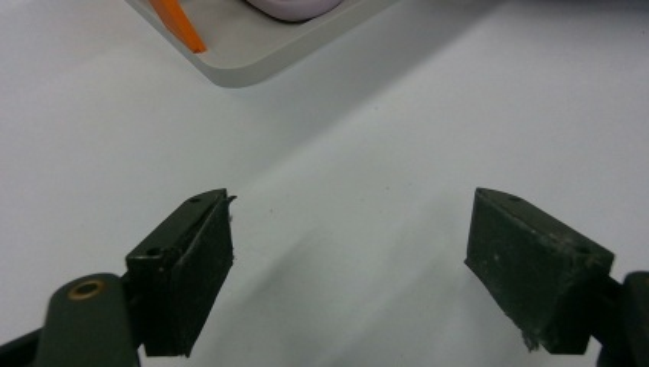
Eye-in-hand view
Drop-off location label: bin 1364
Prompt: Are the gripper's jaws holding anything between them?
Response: No, there is nothing between the jaws.

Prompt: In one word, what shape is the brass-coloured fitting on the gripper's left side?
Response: Round

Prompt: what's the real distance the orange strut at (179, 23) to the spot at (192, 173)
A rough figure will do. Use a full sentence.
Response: The 3D distance between the orange strut at (179, 23) and the spot at (192, 173) comes to 8 centimetres.

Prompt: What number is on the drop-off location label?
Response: Bin 1364

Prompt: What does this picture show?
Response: Two dark, worn gripper jaws are open over a plain pale surface, with the corner of a grey tray holding an orange item and a pale purple item at the top.

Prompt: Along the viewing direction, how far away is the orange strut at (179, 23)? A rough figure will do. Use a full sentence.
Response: The estimated depth of the orange strut at (179, 23) from the camera is 17 centimetres.

